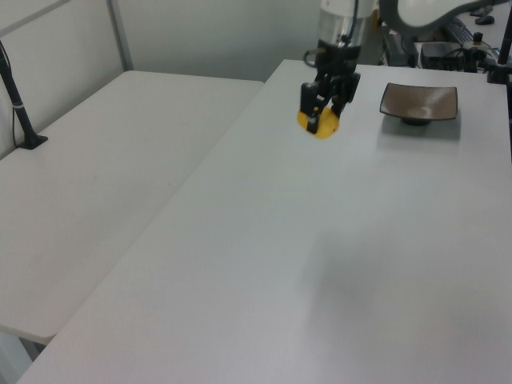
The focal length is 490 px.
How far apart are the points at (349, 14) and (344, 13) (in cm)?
0.8
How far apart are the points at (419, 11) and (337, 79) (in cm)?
22.3
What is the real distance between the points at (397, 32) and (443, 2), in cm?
7.6
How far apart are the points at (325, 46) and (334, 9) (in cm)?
6.9
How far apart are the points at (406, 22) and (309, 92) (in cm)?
21.1
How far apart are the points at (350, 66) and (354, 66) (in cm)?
0.9
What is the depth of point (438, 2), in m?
0.687
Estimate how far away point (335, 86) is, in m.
0.884
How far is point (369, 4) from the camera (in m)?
0.794
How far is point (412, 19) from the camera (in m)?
0.701
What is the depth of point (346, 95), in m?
0.929
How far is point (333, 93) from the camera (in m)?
0.894
